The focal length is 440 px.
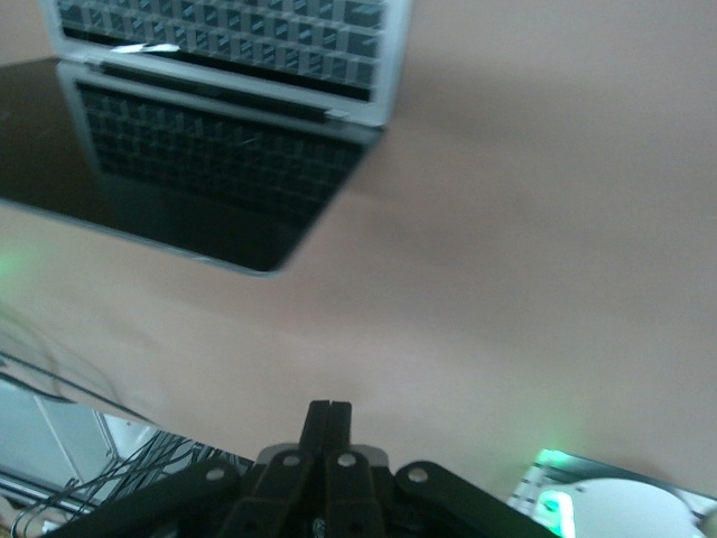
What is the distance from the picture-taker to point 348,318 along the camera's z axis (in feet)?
1.523

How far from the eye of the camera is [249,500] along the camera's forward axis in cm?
9.3

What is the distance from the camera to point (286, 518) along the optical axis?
0.287 feet

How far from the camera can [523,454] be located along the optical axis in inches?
20.26

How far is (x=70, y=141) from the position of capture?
25.5cm

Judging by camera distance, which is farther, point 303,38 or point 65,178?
point 303,38

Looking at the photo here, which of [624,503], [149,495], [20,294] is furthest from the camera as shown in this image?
[20,294]

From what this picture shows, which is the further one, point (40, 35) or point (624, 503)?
point (624, 503)

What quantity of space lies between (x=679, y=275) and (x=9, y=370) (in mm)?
930

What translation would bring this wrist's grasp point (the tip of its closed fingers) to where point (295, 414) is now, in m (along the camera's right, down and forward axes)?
(-0.079, 0.135, 0.423)

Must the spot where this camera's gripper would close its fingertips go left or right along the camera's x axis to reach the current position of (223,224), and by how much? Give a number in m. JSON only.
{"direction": "left", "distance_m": 0.055}

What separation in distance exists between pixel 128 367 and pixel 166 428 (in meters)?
0.140

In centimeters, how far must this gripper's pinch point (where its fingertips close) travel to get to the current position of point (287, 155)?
18.3

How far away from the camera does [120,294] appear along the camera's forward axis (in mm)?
541

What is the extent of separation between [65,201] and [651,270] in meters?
0.406

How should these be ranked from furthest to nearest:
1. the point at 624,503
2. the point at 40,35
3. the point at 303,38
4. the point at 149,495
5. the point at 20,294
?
the point at 20,294 → the point at 624,503 → the point at 40,35 → the point at 303,38 → the point at 149,495

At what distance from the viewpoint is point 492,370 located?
45.3 centimetres

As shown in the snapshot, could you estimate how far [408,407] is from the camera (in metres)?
0.520

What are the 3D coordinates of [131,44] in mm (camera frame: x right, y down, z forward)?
(-187, -185, 350)

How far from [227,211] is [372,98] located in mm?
163

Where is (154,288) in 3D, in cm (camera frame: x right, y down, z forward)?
(-24.9, 2.1, 51.8)

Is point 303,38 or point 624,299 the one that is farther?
point 624,299

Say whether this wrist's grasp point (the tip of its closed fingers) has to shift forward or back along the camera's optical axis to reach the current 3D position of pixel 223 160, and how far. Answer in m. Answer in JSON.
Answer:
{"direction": "forward", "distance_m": 0.099}

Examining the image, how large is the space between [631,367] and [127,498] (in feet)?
1.441

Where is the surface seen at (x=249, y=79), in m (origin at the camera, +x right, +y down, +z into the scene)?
(-0.088, -0.151, 0.339)

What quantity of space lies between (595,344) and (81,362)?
69.8 cm

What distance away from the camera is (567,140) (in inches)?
12.36
